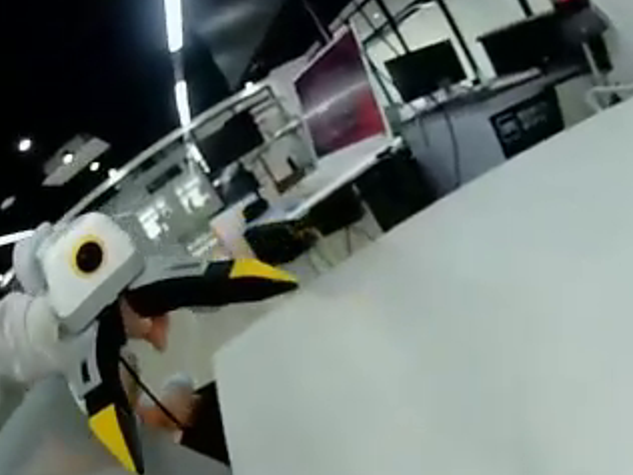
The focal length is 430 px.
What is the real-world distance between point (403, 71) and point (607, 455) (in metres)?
2.705

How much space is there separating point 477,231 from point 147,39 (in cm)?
385.9

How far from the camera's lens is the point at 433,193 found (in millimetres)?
2459

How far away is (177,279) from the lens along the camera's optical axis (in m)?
0.293

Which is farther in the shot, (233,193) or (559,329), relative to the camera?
(233,193)

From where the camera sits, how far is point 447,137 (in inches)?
87.00

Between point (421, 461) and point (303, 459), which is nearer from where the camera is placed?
point (421, 461)

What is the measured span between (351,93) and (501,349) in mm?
627

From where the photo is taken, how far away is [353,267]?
620 mm

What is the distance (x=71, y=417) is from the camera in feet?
0.959

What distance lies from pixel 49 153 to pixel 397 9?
397.3cm

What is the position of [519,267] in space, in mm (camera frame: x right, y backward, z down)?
(196, -377, 23)

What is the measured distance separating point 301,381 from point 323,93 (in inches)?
26.61

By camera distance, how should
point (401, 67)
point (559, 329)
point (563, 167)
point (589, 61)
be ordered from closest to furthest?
point (559, 329) → point (563, 167) → point (589, 61) → point (401, 67)

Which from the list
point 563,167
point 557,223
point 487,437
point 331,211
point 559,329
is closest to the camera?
point 487,437

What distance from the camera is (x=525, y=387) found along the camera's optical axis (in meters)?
0.238

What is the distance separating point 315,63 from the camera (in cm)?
88.8

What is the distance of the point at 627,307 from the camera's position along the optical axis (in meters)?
0.247

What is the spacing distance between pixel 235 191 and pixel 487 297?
12.783 feet

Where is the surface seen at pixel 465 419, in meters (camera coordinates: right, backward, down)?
(0.096, -0.244, 0.117)

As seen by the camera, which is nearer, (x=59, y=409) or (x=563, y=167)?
(x=59, y=409)

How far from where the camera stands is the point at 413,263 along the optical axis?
20.35 inches

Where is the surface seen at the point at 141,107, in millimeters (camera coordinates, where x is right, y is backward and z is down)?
(-2043, -4494, -1588)
